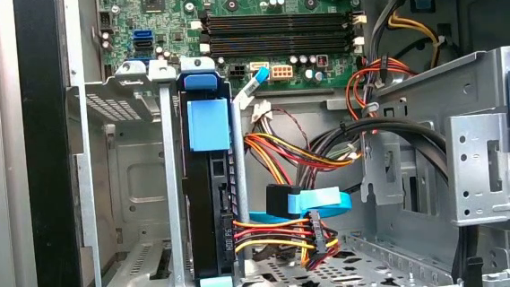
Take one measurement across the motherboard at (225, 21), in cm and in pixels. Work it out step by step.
Physical span ≈ 23.3 cm
Edge pixels: (99, 21), (356, 21)
Span in the image = 356 − 99 = 257 px
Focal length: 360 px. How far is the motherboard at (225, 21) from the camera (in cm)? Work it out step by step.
Distance = focal length × physical span ÷ span in the image = 360 × 23.3 ÷ 257 = 32.6 cm
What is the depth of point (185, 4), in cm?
32.5
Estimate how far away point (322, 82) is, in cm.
33.9
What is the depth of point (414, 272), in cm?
23.6
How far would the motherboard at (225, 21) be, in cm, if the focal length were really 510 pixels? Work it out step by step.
Distance = focal length × physical span ÷ span in the image = 510 × 23.3 ÷ 257 = 46.2 cm
